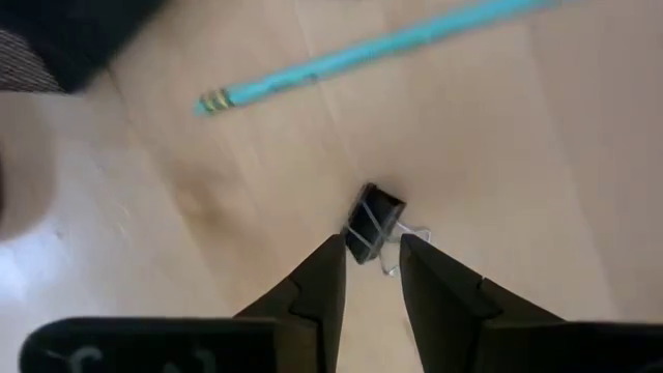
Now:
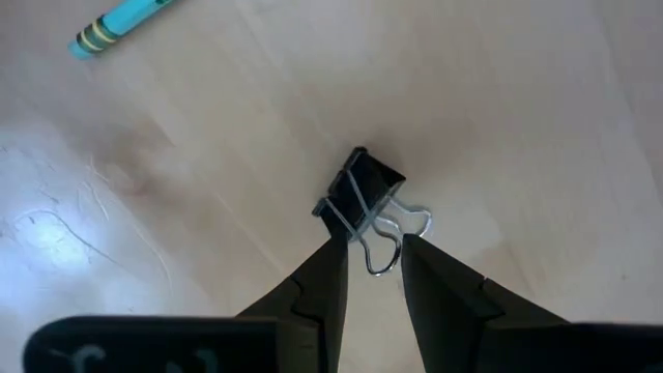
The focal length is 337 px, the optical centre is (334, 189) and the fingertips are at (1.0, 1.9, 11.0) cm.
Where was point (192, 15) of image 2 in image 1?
[293, 99]
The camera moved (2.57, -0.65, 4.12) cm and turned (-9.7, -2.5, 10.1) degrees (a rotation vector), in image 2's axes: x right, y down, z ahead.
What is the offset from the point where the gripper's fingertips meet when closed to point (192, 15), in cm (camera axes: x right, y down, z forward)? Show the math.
Match in image 1: (293, 99)
Lens distortion: small
With the camera's turn undone = (293, 99) rotated by (9.7, 2.5, -10.1) degrees = (285, 43)
Parallax in x = 285 − 192 = 93 px
Pixels from centre = 285 − 334 = -49 px
Depth = (focal length × move right − pixels from centre × move ahead) / parallax = (337 × 2.57 − (-49) × 4.12) / 93 = (866.09 − (-201.88)) / 93 = 1067.97 / 93 = 11.5 cm
Right of the camera = (x − centre x) × depth / focal length = (192 − 334) × 11.5 / 337 = -4.8 cm
Down from the camera = (y − centre y) × depth / focal length = (15 − 189) × 11.5 / 337 = -5.9 cm
From the fingertips = (right, down, depth) − fingertips = (-4.8, -5.9, 11.5) − (1.0, 1.9, 11.0) = (-5.8, -7.8, 0.5) cm
Is that point where the fingertips would close? no
